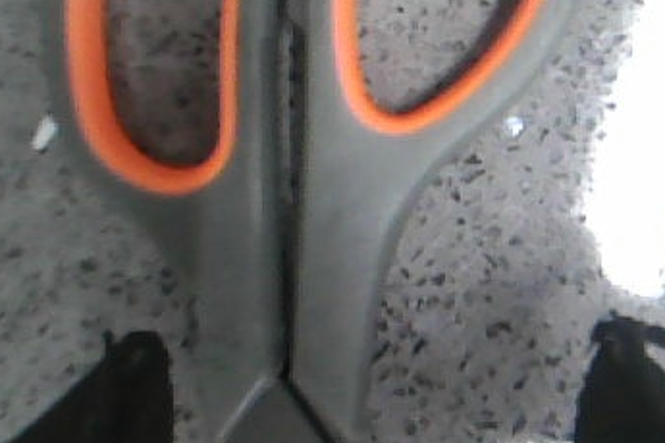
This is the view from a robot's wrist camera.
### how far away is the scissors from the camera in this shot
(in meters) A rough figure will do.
Maybe 0.15 m.

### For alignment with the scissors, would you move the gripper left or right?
Left, I think.

